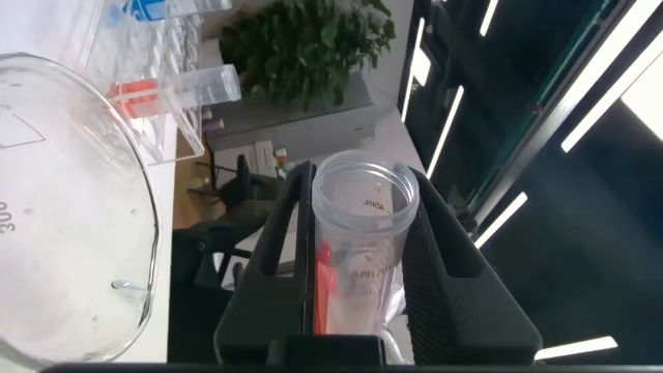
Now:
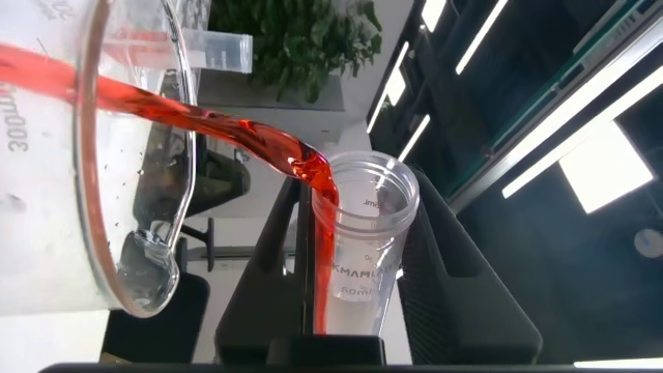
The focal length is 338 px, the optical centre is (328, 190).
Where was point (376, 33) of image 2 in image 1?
[386, 19]
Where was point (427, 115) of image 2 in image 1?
[460, 86]
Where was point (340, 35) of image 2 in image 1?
[350, 31]
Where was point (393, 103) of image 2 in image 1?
[422, 83]
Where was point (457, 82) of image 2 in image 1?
[484, 44]
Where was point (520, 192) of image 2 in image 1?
[581, 143]
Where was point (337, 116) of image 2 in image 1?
[366, 111]
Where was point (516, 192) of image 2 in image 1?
[576, 143]
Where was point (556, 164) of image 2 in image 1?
[619, 102]
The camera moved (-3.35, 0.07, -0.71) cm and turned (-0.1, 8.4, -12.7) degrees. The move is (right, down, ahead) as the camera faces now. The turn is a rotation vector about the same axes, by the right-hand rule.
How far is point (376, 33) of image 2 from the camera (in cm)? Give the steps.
Same point in image 1: (386, 19)
Lens distortion: small
Corrected for the turn = (386, 19) rotated by (0.1, -8.4, 12.7) degrees = (372, 33)
Parallax in x = 372 − 376 = -4 px, too small to triangulate
Depth by eye ≈ 295.8 cm
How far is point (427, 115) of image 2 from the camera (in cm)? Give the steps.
Same point in image 1: (460, 86)
Lens distortion: small
Corrected for the turn = (460, 86) rotated by (0.1, -8.4, 12.7) degrees = (424, 115)
Parallax in x = 424 − 427 = -3 px, too small to triangulate
Depth by eye ≈ 475.3 cm
